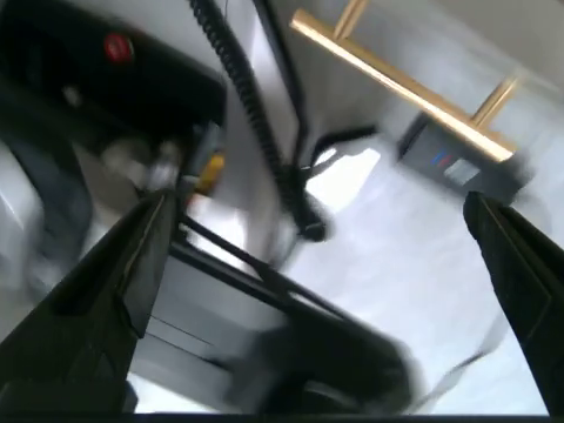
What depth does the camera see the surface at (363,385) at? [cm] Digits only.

32.2

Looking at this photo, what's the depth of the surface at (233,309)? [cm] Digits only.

32.2

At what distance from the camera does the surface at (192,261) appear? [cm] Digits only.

30.7

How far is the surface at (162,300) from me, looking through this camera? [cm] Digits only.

33.5

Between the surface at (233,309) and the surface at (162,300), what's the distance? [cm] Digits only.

6.4

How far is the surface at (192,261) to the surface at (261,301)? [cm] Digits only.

6.4

